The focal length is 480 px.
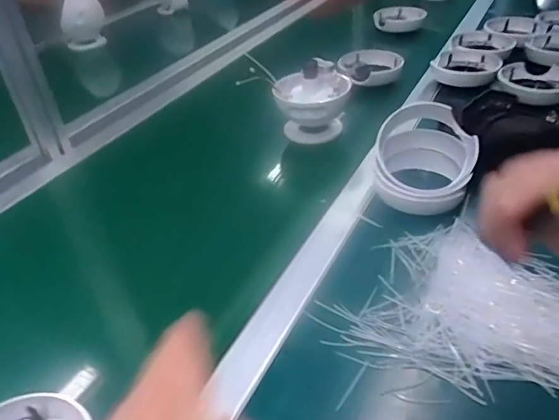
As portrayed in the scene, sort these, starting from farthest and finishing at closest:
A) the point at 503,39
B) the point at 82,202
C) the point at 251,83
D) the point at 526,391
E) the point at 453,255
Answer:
the point at 503,39 > the point at 82,202 > the point at 251,83 > the point at 453,255 > the point at 526,391

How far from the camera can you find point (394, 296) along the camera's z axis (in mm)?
482

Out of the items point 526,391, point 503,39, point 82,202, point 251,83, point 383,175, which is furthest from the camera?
point 503,39

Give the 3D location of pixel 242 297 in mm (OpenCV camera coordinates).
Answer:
(-75, 179, 982)

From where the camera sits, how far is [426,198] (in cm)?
56.8

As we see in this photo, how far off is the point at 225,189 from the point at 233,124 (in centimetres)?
14.0

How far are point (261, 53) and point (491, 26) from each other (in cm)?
80.0

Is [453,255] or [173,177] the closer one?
[453,255]

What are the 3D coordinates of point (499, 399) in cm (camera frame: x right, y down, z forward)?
(17.8, 15.3, 38.8)

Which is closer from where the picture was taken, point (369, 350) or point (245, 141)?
point (369, 350)

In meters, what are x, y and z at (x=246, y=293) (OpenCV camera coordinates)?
(-0.067, 0.171, 0.983)

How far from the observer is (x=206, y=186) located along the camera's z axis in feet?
2.882

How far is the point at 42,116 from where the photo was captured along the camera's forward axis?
73.7cm

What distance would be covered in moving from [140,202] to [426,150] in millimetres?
502

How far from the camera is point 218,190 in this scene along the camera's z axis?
34.80 inches

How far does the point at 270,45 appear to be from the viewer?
158.3 centimetres

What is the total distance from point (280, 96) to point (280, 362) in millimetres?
438

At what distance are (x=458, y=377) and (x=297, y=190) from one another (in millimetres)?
530

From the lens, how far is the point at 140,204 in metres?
0.865

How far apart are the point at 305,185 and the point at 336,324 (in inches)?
17.99

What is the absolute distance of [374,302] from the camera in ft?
1.569

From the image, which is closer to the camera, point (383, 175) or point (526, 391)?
point (526, 391)

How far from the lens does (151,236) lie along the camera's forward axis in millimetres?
897
